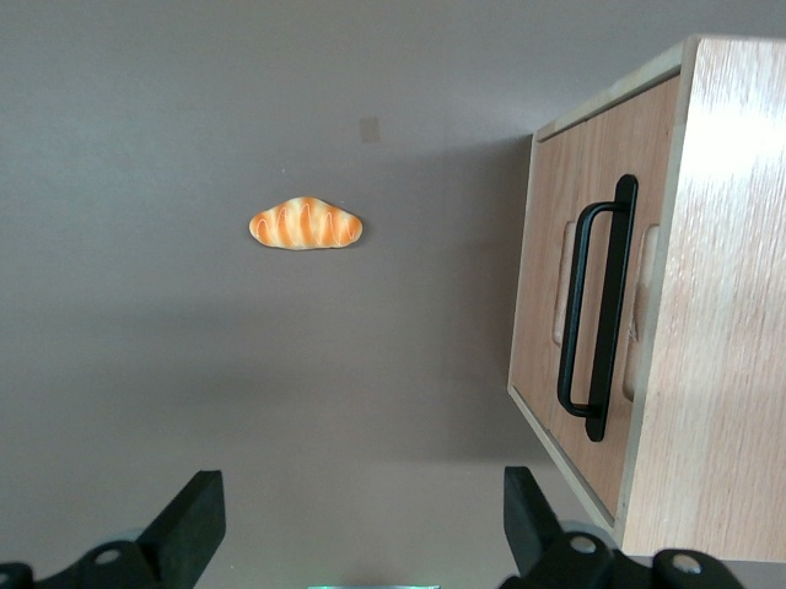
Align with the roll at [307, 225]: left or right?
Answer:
Left for the roll at [307, 225].
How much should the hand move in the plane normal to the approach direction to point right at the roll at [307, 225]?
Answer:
You'd move 9.3 cm to the left and 7.5 cm up.
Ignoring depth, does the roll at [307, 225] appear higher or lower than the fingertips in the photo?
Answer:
The roll at [307, 225] is higher in the photo.
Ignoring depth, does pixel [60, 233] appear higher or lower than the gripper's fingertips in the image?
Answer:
In the image, pixel [60, 233] appears higher than the gripper's fingertips.
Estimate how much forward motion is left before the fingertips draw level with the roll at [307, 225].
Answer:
42.8 cm along the approach axis.
